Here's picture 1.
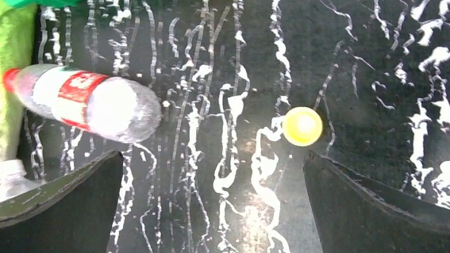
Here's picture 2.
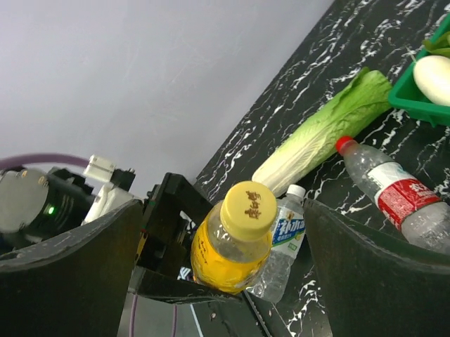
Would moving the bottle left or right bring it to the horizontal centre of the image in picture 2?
left
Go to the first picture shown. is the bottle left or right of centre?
left
